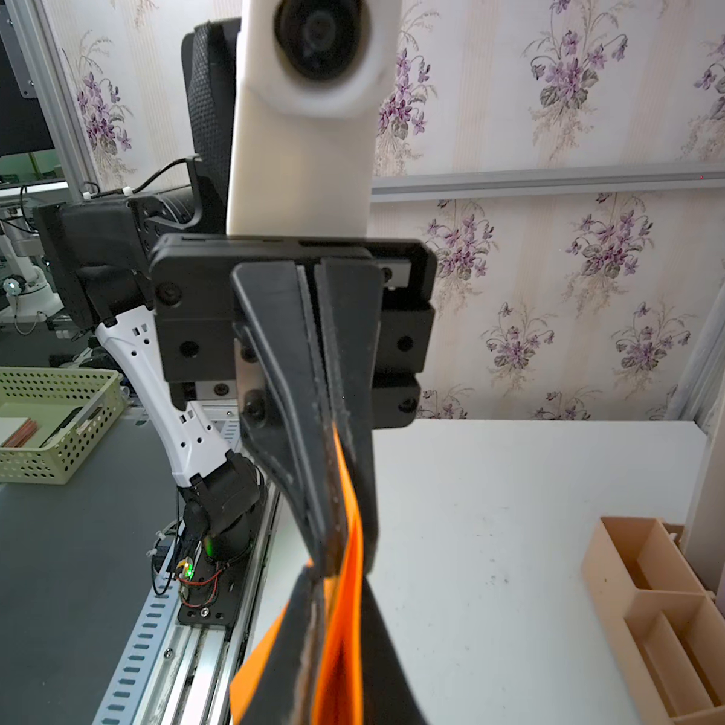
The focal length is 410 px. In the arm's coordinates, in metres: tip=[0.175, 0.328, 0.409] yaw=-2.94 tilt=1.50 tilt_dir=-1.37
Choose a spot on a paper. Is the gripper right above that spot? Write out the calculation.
Paper: at (342, 653)
Spot straight below the gripper: (326, 592)
Error right in the image ≈ 0.003 m
Error up in the image ≈ -0.021 m
Image right, in the arm's axes = (cos(yaw), sin(yaw)) = (cos(-2.94), sin(-2.94)) = (-0.980, -0.200)
Image up, in the arm's axes = (-sin(yaw), cos(yaw)) = (0.200, -0.980)
Move = error right × image right + error up × image up = 0.003 × (-0.980, -0.200) + (-0.021) × (0.200, -0.980) = (-0.007, 0.020) m
Target = tip + move = (0.175, 0.328) + (-0.007, 0.020) = (0.168, 0.348) m
Length of the move = √((-0.007)² + 0.020²) = 0.021 m
Lined up (within 0.02 m)? 0.021 ≥ 0.02, so no
